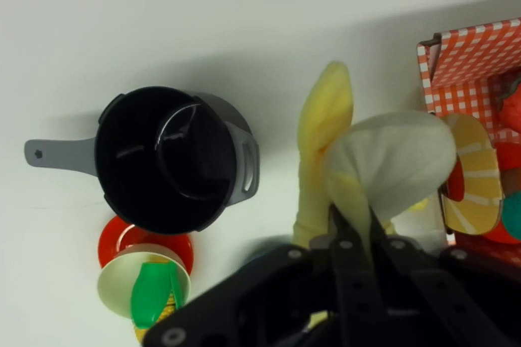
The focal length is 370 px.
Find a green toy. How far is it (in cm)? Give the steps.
Pixel: (150, 296)
Opposite edges: (131, 296), (182, 294)
Size in pixels = √((182 - 131)² + (296 - 294)²) = 51 px
True size ≈ 4.5 cm
Distance from the camera = focal length × true size / size in pixels = 370 × 4.5 / 51 = 32.6 cm
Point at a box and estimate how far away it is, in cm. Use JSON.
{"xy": [510, 47], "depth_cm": 26.7}
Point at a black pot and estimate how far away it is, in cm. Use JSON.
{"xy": [166, 160], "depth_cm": 35.8}
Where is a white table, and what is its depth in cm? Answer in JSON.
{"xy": [58, 50], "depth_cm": 35.9}
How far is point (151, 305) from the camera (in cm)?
32.4
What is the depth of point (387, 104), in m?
0.34
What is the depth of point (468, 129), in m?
0.23
